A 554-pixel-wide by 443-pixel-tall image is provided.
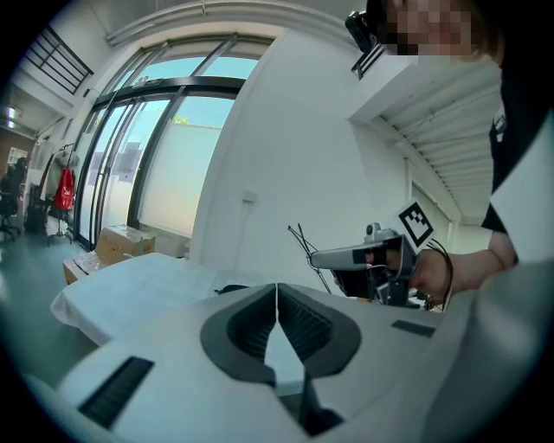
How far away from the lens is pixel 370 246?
15.2 centimetres

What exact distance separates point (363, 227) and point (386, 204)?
1.556 ft

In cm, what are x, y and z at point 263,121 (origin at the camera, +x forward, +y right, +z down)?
(100.4, -12.2, -89.0)

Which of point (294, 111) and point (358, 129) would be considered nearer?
point (294, 111)

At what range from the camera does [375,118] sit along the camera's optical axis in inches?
46.03

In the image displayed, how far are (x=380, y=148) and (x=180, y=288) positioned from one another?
7.168 ft

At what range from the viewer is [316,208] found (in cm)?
108.5

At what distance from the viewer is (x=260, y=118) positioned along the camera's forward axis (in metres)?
0.999

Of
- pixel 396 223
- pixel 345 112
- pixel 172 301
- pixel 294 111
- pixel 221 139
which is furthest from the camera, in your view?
pixel 345 112

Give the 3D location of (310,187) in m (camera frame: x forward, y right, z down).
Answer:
(1.075, 0.282, -0.284)

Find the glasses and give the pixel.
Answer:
[301, 242]

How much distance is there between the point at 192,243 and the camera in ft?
2.980

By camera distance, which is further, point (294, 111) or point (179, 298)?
point (294, 111)

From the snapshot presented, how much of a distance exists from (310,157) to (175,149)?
1.505 m

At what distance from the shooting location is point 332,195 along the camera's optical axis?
111.2 cm

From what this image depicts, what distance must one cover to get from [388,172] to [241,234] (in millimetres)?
1780

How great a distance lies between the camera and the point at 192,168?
1.225 metres

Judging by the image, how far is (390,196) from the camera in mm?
1255
